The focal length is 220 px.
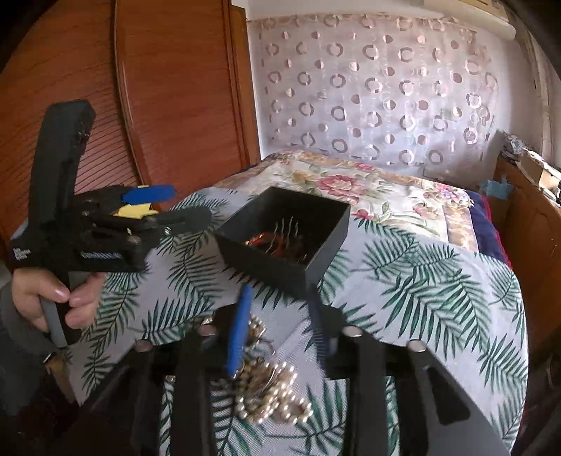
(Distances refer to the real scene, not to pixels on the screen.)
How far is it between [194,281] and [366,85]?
198.5 cm

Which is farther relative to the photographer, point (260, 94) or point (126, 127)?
point (260, 94)

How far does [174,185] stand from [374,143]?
1.693 metres

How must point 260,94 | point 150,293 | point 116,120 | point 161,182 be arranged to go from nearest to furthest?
point 150,293 → point 116,120 → point 161,182 → point 260,94

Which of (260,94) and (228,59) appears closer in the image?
(228,59)

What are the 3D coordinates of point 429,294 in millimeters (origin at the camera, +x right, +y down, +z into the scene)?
(180, 69, 206)

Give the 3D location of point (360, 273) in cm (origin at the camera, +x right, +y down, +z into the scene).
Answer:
(10.0, 4.5, 24.9)

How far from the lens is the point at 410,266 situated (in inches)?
9.64

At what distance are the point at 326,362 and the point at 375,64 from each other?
2.072 m

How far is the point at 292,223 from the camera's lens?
315 mm

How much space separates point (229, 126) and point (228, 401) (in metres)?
1.330

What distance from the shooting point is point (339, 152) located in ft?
6.342

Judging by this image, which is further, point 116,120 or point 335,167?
point 335,167

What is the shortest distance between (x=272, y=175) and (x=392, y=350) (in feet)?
3.708

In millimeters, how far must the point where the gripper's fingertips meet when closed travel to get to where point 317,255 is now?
90

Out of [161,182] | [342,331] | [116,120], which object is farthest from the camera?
[161,182]

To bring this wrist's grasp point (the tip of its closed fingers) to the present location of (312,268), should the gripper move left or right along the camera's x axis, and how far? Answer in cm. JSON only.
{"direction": "right", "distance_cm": 3.1}

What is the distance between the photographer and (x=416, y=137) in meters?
1.466

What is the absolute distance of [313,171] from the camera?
47.93 inches

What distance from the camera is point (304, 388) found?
0.154 m

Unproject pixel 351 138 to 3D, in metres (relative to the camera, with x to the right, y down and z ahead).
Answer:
(0.678, -0.924, 1.795)

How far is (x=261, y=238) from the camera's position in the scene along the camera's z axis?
11.76 inches

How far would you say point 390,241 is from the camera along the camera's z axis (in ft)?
0.936

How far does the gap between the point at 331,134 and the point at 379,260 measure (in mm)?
1936

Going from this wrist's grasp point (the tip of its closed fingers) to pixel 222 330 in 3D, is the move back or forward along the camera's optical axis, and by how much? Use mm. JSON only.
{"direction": "back", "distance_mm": 51}

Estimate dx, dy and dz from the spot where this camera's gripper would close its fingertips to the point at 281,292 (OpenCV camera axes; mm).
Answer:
(1, 27, 113)

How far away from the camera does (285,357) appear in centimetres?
18.0
